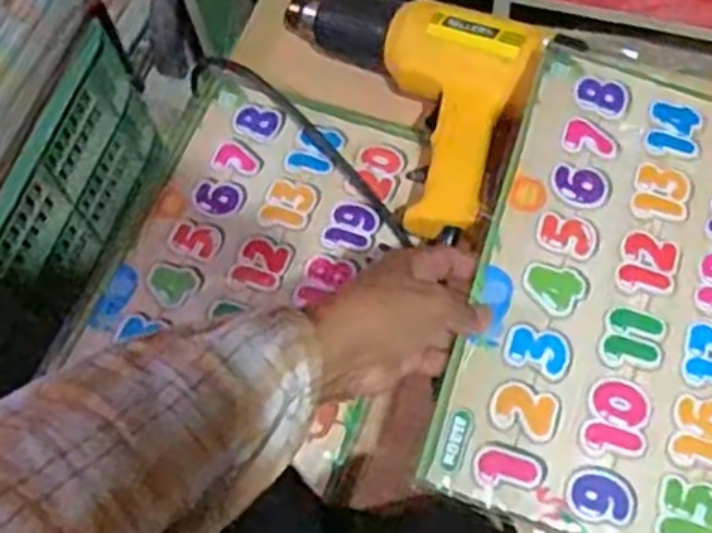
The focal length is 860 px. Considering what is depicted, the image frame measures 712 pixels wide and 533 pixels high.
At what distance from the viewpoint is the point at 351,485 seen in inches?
22.94

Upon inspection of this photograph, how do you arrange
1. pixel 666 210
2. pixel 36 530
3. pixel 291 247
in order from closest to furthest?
pixel 36 530 < pixel 666 210 < pixel 291 247

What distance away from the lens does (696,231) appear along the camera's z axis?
53.0cm

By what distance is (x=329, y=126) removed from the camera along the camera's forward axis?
2.218 feet

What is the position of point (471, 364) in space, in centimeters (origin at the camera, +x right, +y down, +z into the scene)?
(6.7, 5.6, 49.7)

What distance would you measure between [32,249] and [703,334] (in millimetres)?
566

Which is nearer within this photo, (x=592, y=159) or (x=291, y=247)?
(x=592, y=159)

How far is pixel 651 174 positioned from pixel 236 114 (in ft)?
1.08

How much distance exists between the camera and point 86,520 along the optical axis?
1.116 feet

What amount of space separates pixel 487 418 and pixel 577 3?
0.36m

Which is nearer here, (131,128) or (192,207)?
(192,207)

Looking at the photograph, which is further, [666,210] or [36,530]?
[666,210]

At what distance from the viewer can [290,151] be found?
671mm

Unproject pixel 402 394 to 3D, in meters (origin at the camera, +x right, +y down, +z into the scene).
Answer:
(0.033, 0.087, 0.600)

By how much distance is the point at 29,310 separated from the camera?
0.80 m

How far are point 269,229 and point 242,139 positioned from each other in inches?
3.29

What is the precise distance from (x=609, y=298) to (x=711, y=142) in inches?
5.49

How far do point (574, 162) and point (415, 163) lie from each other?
15.0 cm

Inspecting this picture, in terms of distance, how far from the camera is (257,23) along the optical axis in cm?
74.4

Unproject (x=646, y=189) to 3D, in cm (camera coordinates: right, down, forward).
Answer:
(18.8, -4.9, 54.0)

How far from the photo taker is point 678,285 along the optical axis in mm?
516

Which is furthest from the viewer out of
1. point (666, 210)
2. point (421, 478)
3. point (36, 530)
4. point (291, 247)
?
point (291, 247)

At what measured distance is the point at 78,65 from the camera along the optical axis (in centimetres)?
76.2
